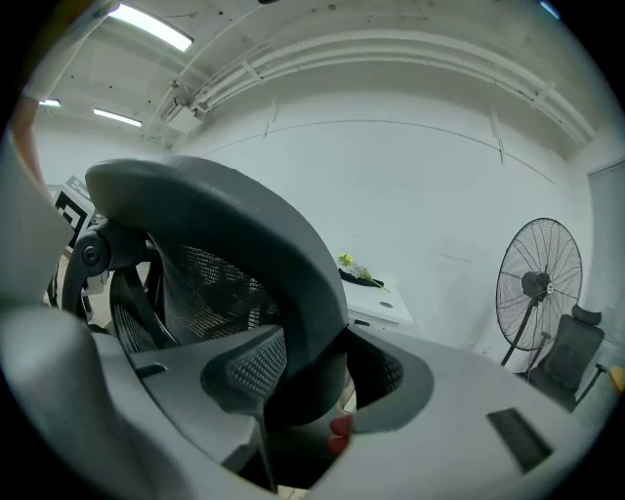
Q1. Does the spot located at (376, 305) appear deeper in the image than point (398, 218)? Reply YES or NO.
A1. NO

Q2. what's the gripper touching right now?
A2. a dark chair's armrest, it seems

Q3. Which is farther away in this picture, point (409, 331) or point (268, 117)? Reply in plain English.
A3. It's point (268, 117).

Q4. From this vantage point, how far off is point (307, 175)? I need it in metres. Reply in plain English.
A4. About 1.86 m from the camera.

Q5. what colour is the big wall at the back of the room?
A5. the wall at the back is white.

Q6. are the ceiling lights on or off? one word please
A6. on

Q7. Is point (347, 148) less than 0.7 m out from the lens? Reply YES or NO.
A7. NO

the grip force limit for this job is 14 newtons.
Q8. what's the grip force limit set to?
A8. 14 newtons

